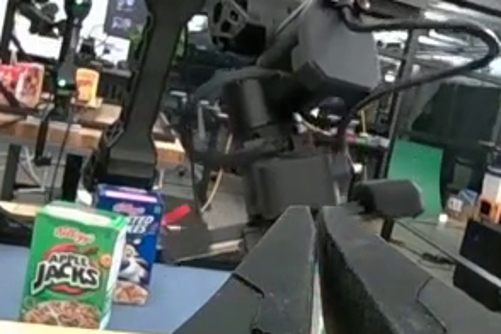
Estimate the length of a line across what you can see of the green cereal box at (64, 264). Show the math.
Real size: about 7.6 cm
Opposite edges: (30, 259), (116, 273)
Size in the image = sqrt((116 - 30)^2 + (273 - 259)^2) = 87 px
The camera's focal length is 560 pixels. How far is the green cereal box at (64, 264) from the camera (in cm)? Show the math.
Distance = focal length * real size / size in the image = 560 * 7.6 / 87 = 48.9 cm
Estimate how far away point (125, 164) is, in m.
0.72
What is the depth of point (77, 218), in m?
0.48
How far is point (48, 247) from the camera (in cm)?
48.5
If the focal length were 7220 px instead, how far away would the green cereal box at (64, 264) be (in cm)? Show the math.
Distance = focal length * real size / size in the image = 7220 * 7.6 / 87 = 630.7 cm
